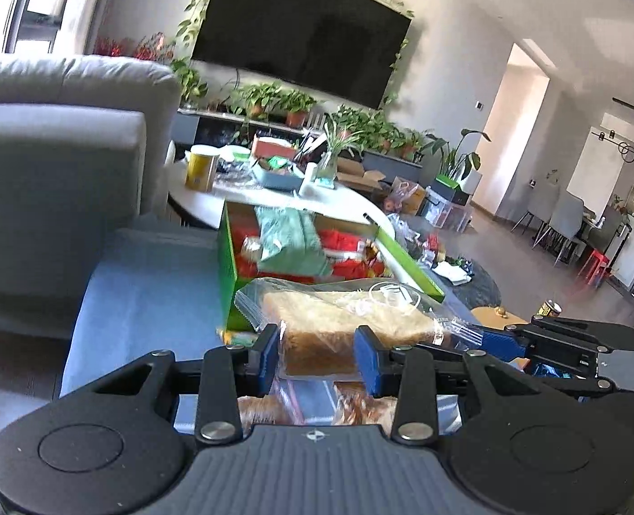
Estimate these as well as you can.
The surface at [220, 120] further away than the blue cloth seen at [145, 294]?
yes
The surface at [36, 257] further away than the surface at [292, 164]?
no
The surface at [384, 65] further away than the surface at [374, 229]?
yes
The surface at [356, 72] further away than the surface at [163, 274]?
yes
